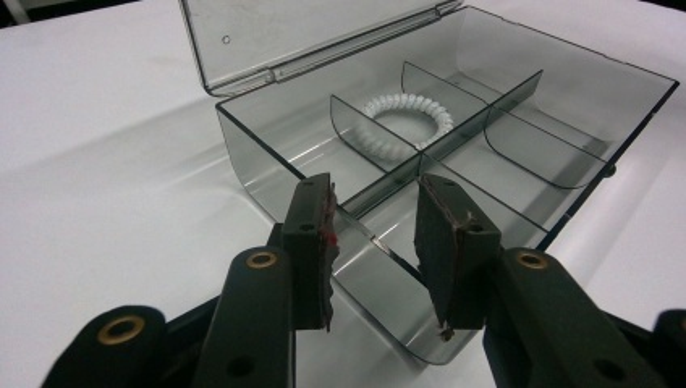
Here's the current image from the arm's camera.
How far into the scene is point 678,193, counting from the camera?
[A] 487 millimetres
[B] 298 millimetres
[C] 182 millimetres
C
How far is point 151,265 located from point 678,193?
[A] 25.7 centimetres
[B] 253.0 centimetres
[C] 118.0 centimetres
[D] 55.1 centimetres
A
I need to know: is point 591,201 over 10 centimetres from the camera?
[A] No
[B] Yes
B
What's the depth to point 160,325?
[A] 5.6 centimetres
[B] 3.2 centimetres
A
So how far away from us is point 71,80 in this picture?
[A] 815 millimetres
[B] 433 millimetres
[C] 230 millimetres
C
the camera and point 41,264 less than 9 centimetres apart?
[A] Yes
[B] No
B
